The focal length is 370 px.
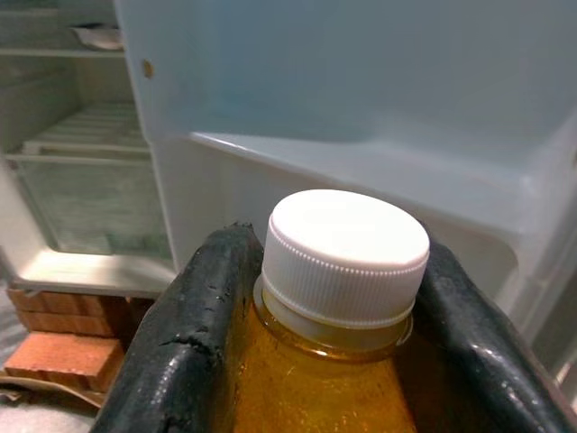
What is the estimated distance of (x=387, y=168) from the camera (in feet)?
0.86

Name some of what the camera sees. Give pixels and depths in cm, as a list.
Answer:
- white cap [347, 248]: 6.0 cm

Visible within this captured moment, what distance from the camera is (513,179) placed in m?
0.23

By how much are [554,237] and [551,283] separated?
0.03 metres

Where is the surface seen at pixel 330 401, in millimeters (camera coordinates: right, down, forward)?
(8, 34, 65)

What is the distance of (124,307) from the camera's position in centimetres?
81.8

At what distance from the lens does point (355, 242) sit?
0.06m

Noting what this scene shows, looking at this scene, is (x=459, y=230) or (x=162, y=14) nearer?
(x=459, y=230)

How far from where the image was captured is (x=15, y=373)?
75.8 centimetres

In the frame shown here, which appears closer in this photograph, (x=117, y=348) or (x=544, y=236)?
(x=544, y=236)

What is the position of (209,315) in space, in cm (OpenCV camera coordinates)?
(-1.2, 1.6, 5.8)

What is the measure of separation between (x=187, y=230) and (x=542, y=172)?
34.1cm

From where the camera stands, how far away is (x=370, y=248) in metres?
0.06

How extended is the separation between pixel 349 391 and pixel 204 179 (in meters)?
0.34

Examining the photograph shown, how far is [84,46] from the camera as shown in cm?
53.8

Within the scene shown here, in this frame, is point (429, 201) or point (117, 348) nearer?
point (429, 201)

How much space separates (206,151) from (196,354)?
0.989 ft

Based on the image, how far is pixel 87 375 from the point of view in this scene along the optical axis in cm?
74.2
